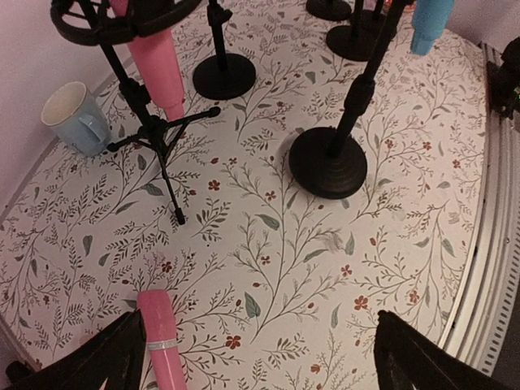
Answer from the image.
Question: To grab the blue microphone at x=432, y=12, should the gripper head right or left in the camera's view?
Answer: right

Question: In a left-right flipped copy of this image, is the gripper to the left or right of the blue microphone at x=432, y=12?
Answer: right

Question: After a pan to centre the pink microphone at x=152, y=52 that goes twice as far as needed, on which side of centre does the pink microphone at x=152, y=52 end up, left or right?
Answer: right

Question: If the photo were mistakenly rotated 180 degrees and then flipped top-to-bottom, which side of centre would the pink microphone at x=152, y=52 be on, left or right?
Answer: right

